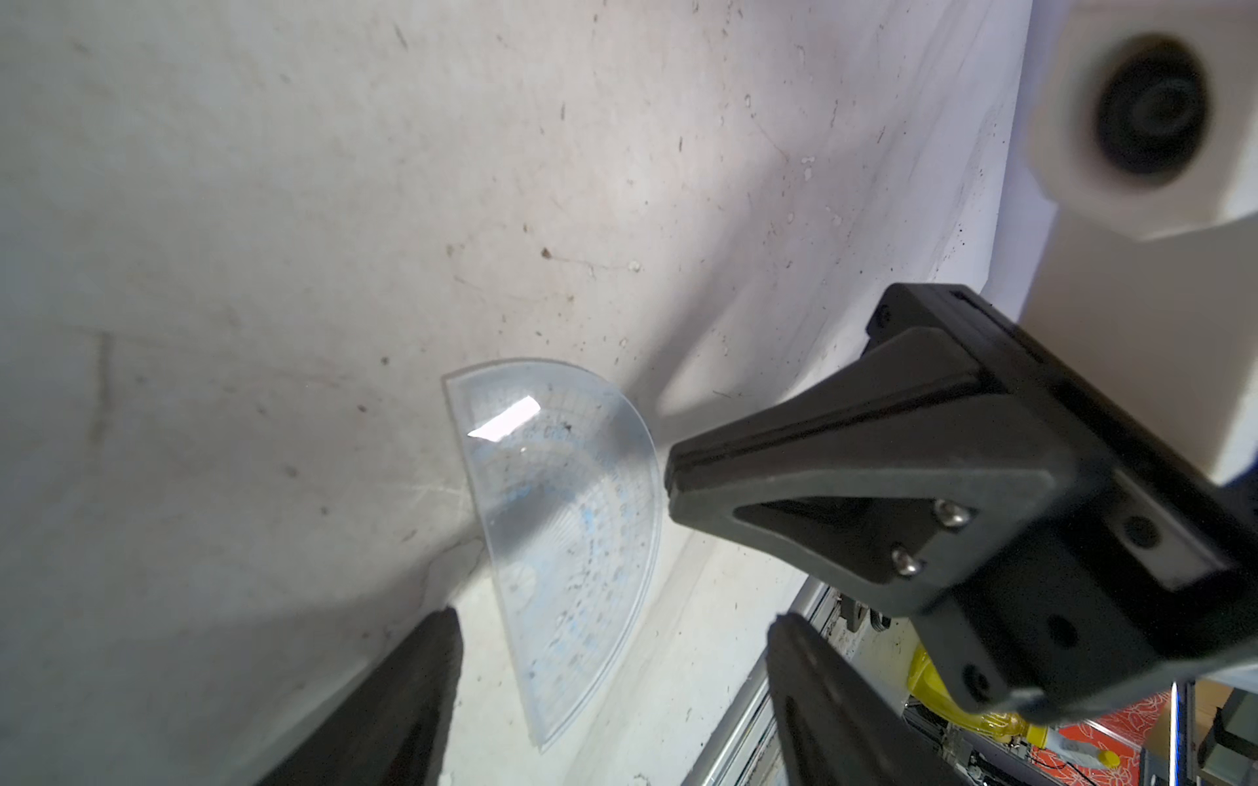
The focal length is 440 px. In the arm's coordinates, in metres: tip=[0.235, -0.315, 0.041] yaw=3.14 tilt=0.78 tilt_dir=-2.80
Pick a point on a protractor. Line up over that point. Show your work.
Protractor: pixel (563, 544)
Going straight down, the gripper lands at: (546, 575)
Gap right in the image ≈ 0.006 m
Gap up in the image ≈ 0.006 m
Image right, in the arm's axes = (cos(yaw), sin(yaw)) = (cos(3.14), sin(3.14)) = (-1.000, 0.002)
Image up, in the arm's axes = (-sin(yaw), cos(yaw)) = (-0.002, -1.000)
Move = gap right · image right + gap up · image up = 0.006 · (-1.000, 0.002) + 0.006 · (-0.002, -1.000) = (-0.006, -0.006) m
Goal = tip + move = (0.235, -0.315) + (-0.006, -0.006) = (0.229, -0.321) m
Distance to move = √((-0.006)² + (-0.006)²) = 0.008 m
Already lined up (within 0.02 m)? 0.008 < 0.02, so yes
